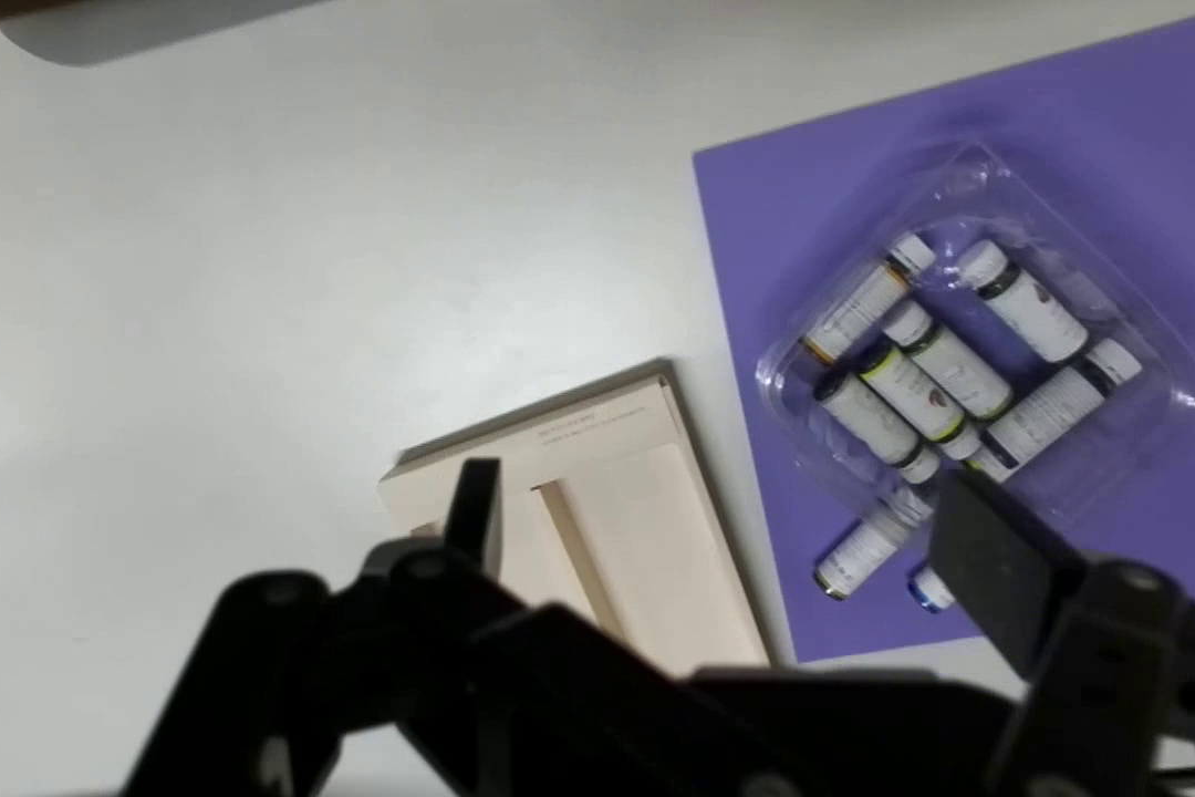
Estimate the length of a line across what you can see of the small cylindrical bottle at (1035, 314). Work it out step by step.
True size ≈ 7.6 cm
Edge pixels: (967, 249), (1075, 353)
Apparent size = √((1075 − 967)² + (353 − 249)²) = 150 px
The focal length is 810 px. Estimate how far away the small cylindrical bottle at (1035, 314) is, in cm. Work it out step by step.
Distance from the camera = focal length × true size / apparent size = 810 × 7.6 / 150 = 41.0 cm
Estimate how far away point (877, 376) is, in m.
0.43
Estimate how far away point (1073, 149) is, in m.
0.41
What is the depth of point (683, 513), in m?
0.50
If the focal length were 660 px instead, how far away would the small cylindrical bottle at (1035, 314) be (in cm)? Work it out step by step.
Distance from the camera = focal length × true size / apparent size = 660 × 7.6 / 150 = 33.4 cm
